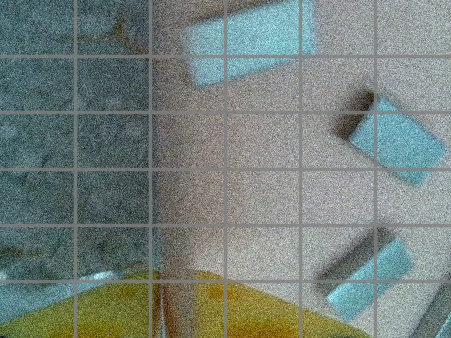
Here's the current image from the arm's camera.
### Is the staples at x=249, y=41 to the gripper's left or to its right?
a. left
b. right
b. right

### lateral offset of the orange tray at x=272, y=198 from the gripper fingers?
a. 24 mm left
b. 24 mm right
b. 24 mm right

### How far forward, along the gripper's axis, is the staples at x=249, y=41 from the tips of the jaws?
17 mm.

